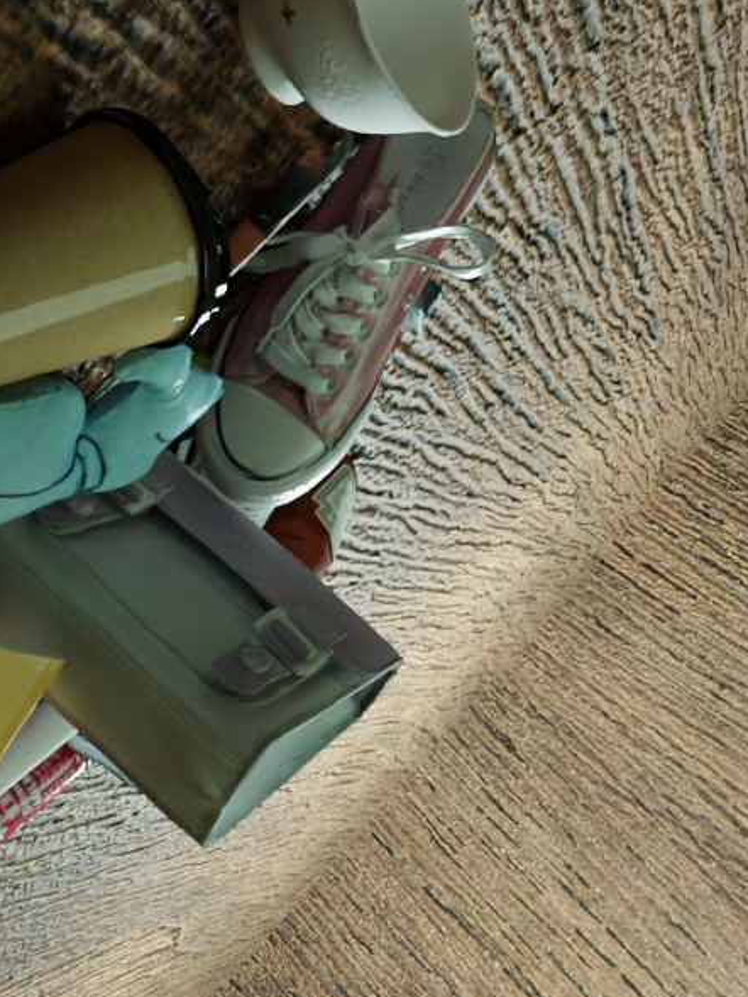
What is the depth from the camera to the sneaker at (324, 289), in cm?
77.5
